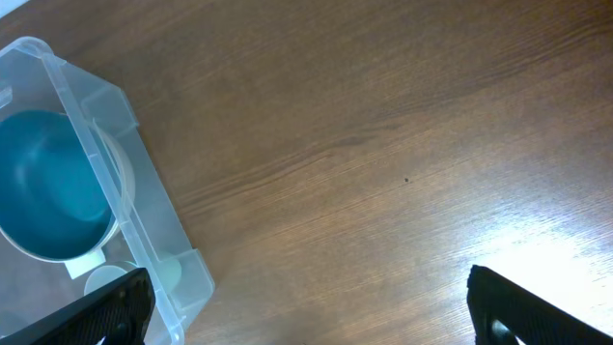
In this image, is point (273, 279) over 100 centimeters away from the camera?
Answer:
no
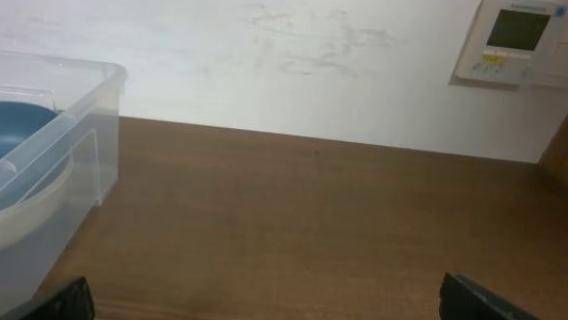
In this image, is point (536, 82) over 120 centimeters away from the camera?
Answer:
no
